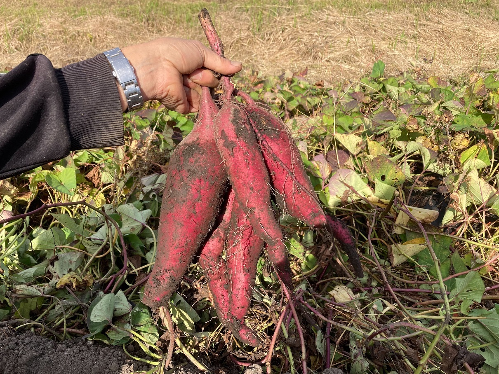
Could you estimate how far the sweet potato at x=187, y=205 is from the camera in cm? 40.6
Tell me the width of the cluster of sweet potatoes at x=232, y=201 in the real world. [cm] 16.7
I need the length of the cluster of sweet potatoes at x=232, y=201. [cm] 29.2
